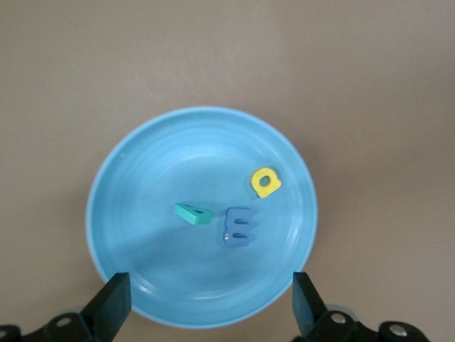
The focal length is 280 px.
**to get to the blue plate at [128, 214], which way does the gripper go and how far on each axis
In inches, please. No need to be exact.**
Left: 3 inches / up: 1 inch / forward: 3 inches.

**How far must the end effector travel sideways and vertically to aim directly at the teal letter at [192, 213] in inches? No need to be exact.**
Left: 1 inch / up: 1 inch.

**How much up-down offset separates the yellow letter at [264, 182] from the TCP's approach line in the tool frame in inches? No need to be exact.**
Up: 2 inches.

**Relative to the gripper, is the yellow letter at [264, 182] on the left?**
No.

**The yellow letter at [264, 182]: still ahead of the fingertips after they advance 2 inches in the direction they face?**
Yes.

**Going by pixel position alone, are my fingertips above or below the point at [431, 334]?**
The fingertips appear above the point at [431, 334] in the photo.

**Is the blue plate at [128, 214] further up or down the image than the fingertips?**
In the image, the blue plate at [128, 214] appears further up.

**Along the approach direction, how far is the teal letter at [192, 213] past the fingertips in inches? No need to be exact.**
Around 3 inches.

